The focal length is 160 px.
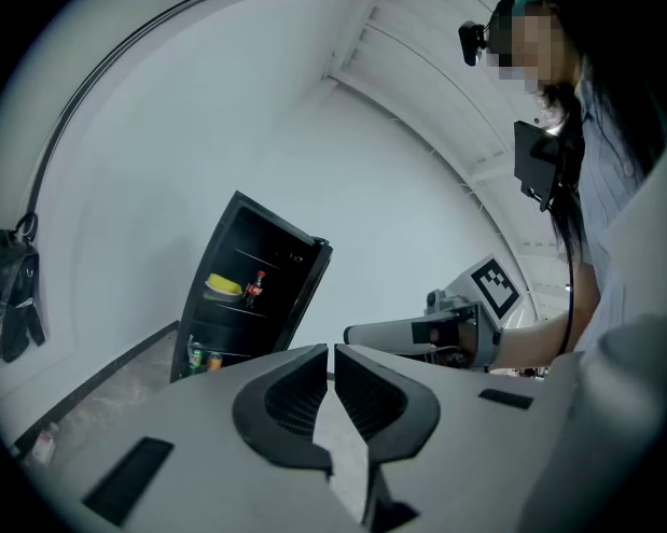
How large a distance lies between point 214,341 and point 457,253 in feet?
8.09

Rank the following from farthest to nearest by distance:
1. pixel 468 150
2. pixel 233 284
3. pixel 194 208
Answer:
pixel 468 150 > pixel 194 208 > pixel 233 284

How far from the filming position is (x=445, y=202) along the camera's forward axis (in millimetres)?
1632

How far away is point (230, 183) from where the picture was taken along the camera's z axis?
3.020ft

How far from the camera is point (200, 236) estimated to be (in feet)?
2.94

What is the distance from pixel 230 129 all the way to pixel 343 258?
53.24 inches

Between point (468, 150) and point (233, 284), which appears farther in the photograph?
point (468, 150)

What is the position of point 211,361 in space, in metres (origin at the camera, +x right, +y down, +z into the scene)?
(-0.552, 0.436, 0.579)

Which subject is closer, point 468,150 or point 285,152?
point 285,152

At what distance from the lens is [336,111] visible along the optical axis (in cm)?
122.3

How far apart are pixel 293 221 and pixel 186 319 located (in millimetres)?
982

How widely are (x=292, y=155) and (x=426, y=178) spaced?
4.676 ft

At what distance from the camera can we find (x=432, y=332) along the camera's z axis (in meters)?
0.13

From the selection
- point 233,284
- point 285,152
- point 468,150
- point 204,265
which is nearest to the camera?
point 204,265

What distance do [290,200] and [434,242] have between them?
1.53 m

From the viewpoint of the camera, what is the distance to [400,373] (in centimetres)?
6.5

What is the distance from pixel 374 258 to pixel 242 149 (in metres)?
1.38

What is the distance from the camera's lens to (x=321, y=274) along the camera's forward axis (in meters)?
0.65

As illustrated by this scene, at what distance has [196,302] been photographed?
1.391ft

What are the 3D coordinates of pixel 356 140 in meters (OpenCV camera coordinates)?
(0.216, -1.196, 1.300)

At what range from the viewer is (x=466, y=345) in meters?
0.13

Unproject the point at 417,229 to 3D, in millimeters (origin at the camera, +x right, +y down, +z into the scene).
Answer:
(862, -374, 1539)

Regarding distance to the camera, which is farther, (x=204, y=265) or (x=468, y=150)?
(x=468, y=150)
